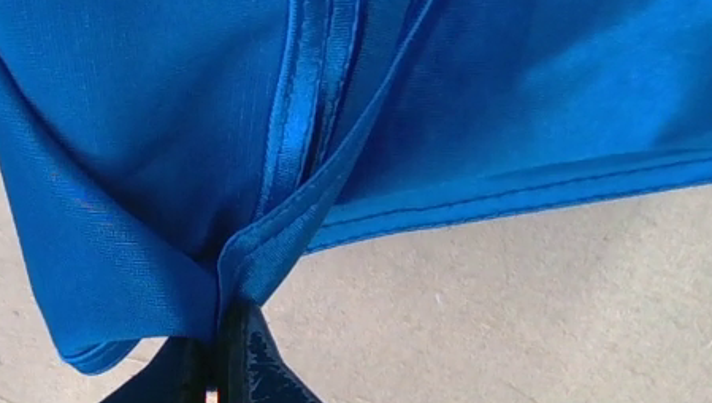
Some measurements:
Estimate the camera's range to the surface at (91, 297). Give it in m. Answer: 0.126
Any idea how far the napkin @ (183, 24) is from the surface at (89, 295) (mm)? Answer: 54
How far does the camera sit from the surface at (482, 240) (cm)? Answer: 17.6
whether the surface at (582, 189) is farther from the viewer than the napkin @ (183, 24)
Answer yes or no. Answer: yes
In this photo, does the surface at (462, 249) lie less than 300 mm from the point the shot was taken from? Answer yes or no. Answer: yes
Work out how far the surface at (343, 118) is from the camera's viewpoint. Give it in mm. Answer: 130
